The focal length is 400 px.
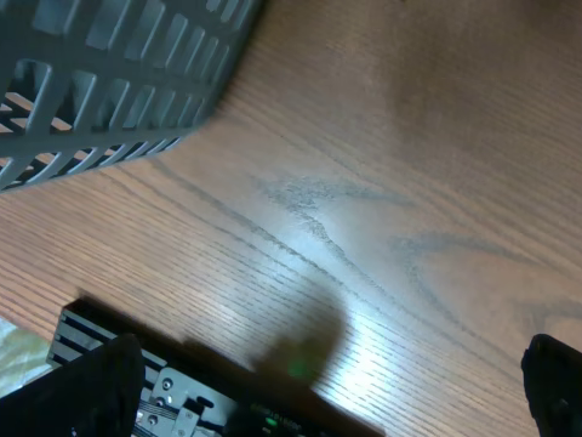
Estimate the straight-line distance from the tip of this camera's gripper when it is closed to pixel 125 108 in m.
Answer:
0.163

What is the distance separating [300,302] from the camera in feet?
1.077

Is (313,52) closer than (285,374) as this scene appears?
Yes

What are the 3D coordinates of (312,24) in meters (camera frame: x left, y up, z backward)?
(-0.016, 0.142, -0.288)

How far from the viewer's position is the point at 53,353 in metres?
0.371

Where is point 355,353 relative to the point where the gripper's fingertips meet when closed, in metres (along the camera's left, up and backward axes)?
(-0.047, -0.079, -0.230)

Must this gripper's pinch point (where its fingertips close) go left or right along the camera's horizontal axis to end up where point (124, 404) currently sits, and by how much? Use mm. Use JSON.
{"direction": "left", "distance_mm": 46}

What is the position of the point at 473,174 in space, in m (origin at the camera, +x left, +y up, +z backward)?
(-0.135, 0.033, -0.279)

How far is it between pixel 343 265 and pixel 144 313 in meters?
0.185

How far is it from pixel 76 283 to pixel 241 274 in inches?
6.17

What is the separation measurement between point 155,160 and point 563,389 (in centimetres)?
32.0

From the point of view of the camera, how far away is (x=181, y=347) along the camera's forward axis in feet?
1.186

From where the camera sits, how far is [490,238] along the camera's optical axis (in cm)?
28.4

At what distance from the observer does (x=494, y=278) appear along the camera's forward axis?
0.289 m

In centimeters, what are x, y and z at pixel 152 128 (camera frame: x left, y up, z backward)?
(8.0, 5.3, -23.8)

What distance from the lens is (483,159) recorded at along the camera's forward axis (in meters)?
0.276

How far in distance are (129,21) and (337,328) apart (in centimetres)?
25.6

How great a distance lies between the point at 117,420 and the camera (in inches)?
3.58

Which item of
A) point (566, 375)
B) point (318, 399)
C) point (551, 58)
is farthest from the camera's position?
point (318, 399)

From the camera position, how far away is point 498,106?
268mm

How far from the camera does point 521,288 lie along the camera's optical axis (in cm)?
28.5

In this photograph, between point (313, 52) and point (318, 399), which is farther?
point (318, 399)

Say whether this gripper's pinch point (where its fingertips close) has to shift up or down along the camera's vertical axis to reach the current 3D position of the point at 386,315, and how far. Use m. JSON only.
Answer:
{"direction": "down", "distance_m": 0.044}

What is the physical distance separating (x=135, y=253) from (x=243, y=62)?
18.5 centimetres

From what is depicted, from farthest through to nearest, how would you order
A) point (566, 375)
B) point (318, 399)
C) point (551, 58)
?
point (318, 399), point (551, 58), point (566, 375)

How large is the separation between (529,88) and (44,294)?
44.3 centimetres

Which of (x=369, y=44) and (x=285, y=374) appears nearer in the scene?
(x=369, y=44)
